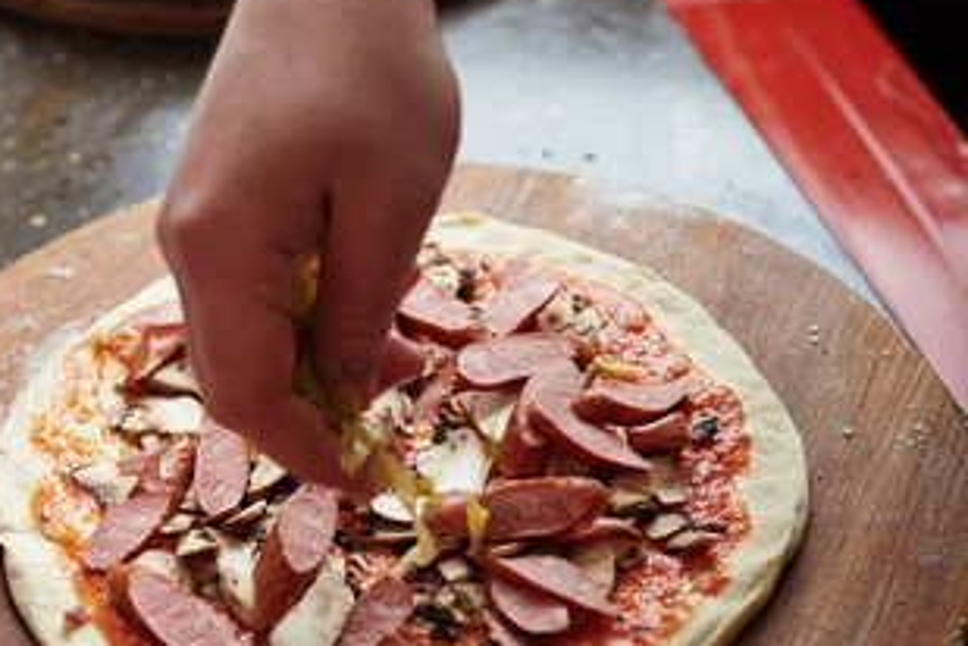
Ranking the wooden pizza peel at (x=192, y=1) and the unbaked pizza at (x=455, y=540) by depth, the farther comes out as the wooden pizza peel.
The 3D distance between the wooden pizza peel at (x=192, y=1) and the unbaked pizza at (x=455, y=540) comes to 40.6 cm.
